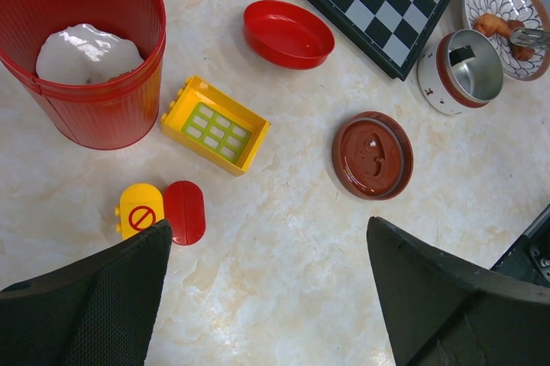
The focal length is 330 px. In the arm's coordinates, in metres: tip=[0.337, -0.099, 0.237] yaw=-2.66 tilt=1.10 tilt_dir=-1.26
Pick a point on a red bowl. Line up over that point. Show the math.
Red bowl: pixel (289, 37)
Where the gripper would land: (207, 240)
Error right in the image: about 0.090 m
Error up in the image: about 0.252 m
Image right, in the arm's axes = (cos(yaw), sin(yaw)) = (cos(-2.66), sin(-2.66)) = (-0.886, -0.463)
Image up, in the arm's axes = (-sin(yaw), cos(yaw)) = (0.463, -0.886)
Move = error right * image right + error up * image up = 0.090 * (-0.886, -0.463) + 0.252 * (0.463, -0.886) = (0.037, -0.265) m
Goal = tip + move = (0.337, -0.099) + (0.037, -0.265) = (0.374, -0.364) m
Length of the move = sqrt(0.037^2 + (-0.265)^2) = 0.268 m
Already lined up (within 0.02 m)? 0.268 >= 0.02, so no
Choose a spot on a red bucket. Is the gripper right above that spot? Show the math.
Red bucket: pixel (102, 113)
Where the gripper would land: (207, 240)
Error right in the image: about -0.092 m
Error up in the image: about 0.084 m
Image right, in the arm's axes = (cos(yaw), sin(yaw)) = (cos(-2.66), sin(-2.66)) = (-0.886, -0.463)
Image up, in the arm's axes = (-sin(yaw), cos(yaw)) = (0.463, -0.886)
Move = error right * image right + error up * image up = -0.092 * (-0.886, -0.463) + 0.084 * (0.463, -0.886) = (0.120, -0.032) m
Goal = tip + move = (0.337, -0.099) + (0.120, -0.032) = (0.457, -0.131) m
Length of the move = sqrt(0.120^2 + (-0.032)^2) = 0.124 m
Lined up (within 0.02 m)? 0.124 >= 0.02, so no
